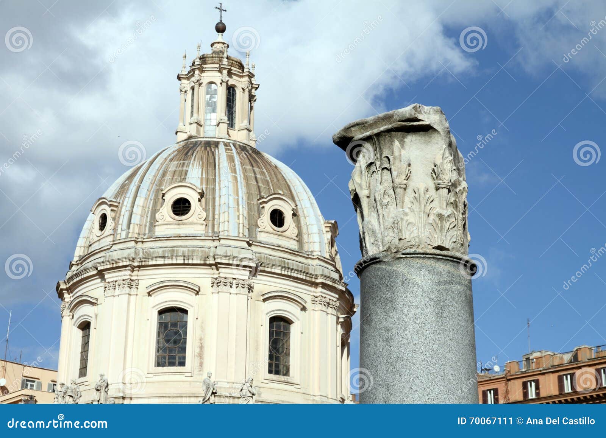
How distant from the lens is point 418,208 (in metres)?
11.1

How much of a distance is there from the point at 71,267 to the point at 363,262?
142ft

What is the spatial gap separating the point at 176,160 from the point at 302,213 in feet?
24.5

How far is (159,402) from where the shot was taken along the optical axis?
44594mm

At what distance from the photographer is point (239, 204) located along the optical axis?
49.4 meters

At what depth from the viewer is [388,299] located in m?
10.9

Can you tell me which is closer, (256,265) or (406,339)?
(406,339)

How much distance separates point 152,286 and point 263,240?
6.21m

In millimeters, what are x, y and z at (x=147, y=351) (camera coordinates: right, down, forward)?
(-7596, 6458, 46844)

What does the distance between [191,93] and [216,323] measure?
17.4 meters

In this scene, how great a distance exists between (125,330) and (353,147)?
36.6m

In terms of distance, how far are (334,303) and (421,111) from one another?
3966 cm

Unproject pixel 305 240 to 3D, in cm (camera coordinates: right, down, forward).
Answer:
(13, 118, 5147)

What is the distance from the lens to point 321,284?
49781 mm

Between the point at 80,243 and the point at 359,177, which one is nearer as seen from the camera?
the point at 359,177

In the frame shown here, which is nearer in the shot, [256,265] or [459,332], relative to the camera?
[459,332]

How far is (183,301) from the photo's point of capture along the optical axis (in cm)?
4712

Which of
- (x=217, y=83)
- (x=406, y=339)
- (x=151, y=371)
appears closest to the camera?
(x=406, y=339)

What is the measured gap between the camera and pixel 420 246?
11.0 metres

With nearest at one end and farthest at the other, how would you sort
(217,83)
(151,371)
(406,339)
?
1. (406,339)
2. (151,371)
3. (217,83)

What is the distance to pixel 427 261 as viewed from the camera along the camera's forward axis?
10.9m

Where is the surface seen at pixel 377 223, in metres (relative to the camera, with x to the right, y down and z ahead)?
(0.88, 0.06, 11.30)

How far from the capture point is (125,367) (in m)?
46.5
